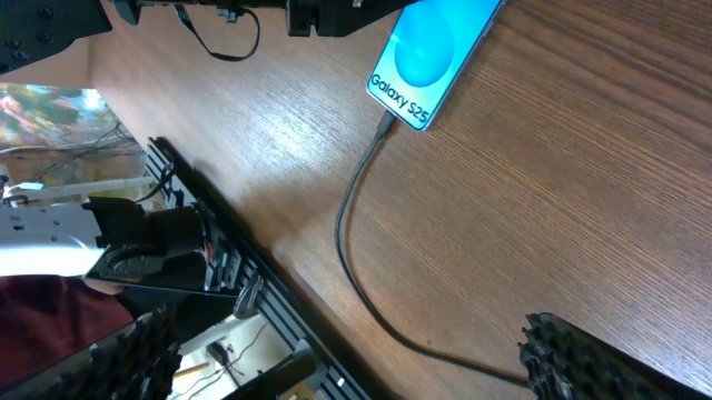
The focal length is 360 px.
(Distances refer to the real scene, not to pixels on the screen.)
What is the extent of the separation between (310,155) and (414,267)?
0.157m

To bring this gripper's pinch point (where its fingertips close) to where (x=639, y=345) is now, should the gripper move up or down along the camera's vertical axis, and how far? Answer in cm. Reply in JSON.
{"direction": "down", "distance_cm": 5.5}

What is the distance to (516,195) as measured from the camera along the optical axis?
252 mm

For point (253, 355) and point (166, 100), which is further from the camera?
point (253, 355)

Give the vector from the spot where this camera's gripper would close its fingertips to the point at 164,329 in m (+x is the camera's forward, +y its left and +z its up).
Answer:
(-0.008, 0.046, 0.003)

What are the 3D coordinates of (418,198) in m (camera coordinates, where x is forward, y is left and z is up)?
(0.304, -0.055, 0.001)

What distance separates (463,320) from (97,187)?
2501 millimetres

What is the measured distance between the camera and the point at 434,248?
30.2cm

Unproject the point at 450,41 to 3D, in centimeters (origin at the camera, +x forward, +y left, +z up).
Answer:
(25.8, -7.0, 11.3)

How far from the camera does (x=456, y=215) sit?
28.4 cm

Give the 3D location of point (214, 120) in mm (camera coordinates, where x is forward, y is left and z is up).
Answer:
(489, 188, 107)

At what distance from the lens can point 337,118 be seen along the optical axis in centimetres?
34.7

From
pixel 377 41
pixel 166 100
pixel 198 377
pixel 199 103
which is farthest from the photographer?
pixel 198 377

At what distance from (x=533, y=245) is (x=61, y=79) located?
943 millimetres

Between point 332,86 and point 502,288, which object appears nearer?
point 502,288

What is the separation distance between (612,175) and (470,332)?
0.159 meters

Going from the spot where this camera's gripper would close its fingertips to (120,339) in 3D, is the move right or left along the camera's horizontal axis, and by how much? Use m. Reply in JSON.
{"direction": "left", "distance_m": 0.047}

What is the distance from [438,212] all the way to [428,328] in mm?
107

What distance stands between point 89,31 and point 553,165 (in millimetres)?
286

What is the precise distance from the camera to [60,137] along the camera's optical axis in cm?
216.9

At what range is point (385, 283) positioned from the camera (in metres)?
0.342

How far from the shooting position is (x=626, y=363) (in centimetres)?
6.6

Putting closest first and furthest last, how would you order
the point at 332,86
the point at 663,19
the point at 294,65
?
the point at 663,19, the point at 332,86, the point at 294,65

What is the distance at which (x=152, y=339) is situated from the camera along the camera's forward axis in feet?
0.270

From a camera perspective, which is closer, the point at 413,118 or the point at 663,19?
the point at 663,19

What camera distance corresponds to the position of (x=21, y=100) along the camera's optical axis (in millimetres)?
1970

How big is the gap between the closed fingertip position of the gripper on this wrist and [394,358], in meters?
0.286
